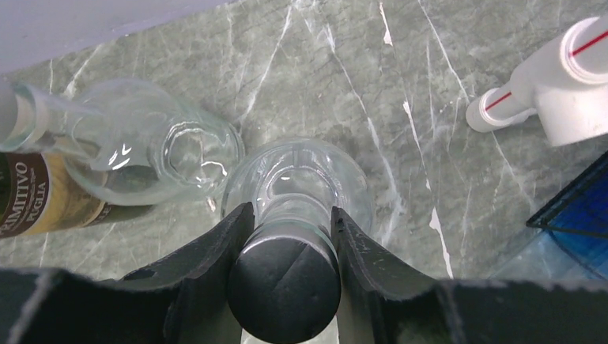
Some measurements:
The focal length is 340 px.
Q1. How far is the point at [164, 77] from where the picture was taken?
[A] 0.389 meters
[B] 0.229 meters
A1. A

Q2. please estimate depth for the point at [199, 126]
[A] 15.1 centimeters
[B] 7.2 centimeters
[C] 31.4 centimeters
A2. C

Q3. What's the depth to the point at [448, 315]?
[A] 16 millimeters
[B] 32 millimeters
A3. B

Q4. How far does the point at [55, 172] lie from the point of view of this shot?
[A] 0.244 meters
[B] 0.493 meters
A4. A

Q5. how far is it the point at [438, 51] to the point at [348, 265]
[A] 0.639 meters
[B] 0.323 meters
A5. B

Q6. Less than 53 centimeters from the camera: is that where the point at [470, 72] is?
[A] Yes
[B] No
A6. A

